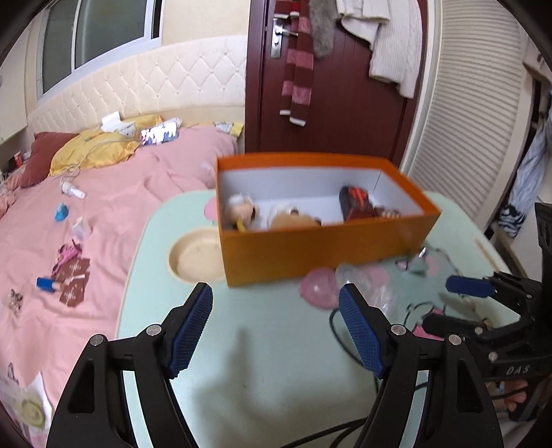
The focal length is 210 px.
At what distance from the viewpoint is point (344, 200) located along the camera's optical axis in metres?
0.27

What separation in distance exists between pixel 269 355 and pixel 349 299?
0.09 metres

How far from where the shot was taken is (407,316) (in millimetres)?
167

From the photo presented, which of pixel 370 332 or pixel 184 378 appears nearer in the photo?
pixel 370 332

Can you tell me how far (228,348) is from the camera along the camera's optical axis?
0.14 m

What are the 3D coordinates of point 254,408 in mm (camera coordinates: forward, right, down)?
(106, -14, 127)

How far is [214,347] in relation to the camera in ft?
0.46

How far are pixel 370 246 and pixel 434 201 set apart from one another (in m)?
0.29

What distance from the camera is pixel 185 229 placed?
0.24m

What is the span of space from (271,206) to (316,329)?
0.17 meters

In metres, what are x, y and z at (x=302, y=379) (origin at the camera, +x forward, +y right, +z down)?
(0.126, 0.020, 0.113)

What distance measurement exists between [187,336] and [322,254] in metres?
0.13

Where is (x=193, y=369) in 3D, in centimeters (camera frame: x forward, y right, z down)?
(12.3, -6.1, 10.7)

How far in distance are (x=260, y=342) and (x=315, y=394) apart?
2.35 inches

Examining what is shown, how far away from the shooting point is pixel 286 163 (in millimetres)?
257

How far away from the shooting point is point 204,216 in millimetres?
255

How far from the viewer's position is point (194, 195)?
0.29m

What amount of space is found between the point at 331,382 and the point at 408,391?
109 mm

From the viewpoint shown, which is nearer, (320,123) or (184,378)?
(184,378)

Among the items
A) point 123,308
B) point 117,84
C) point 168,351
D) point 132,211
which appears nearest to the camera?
point 168,351

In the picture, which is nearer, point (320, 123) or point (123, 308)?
point (123, 308)

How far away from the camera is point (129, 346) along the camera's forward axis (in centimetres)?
6.0

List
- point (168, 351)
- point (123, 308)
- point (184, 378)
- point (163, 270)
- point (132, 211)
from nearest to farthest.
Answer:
1. point (168, 351)
2. point (184, 378)
3. point (123, 308)
4. point (163, 270)
5. point (132, 211)
